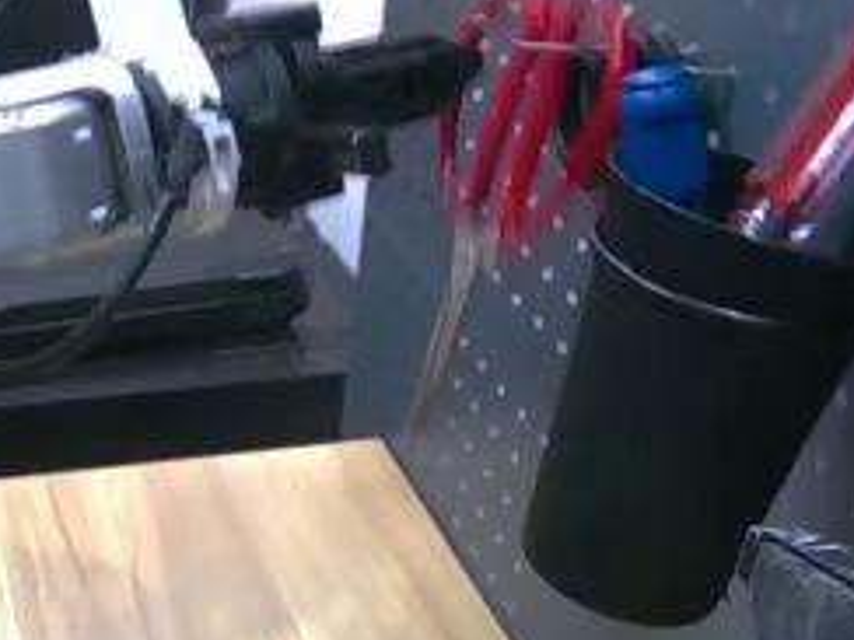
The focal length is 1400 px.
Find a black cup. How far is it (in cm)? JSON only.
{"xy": [715, 347], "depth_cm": 33.8}
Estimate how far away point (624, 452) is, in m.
0.367
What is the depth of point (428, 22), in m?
0.713
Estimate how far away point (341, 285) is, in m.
1.270
